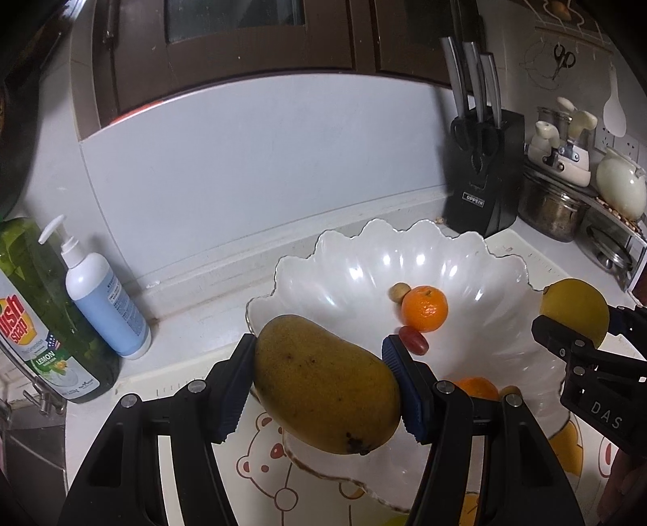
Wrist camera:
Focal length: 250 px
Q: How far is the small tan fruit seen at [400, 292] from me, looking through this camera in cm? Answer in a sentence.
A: It's 25.5 centimeters away.
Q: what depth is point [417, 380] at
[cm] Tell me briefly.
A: Looks like 7.9 centimeters.
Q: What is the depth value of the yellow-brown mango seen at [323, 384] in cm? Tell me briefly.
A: Depth: 8.4 centimeters.
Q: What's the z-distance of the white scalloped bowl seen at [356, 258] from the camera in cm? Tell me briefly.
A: Looks like 27.1 centimeters.
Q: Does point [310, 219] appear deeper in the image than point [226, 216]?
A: Yep
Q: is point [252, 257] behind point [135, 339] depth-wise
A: Yep
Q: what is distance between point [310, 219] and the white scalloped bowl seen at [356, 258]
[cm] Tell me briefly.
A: About 9.7 centimeters apart.
